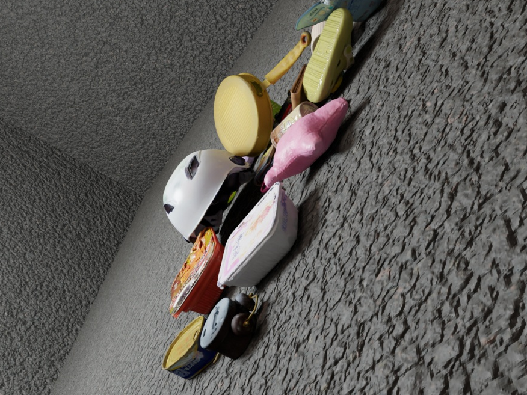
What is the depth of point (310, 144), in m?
0.943
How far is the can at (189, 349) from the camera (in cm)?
95.2
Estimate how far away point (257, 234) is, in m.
0.890
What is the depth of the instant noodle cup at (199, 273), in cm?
110.4
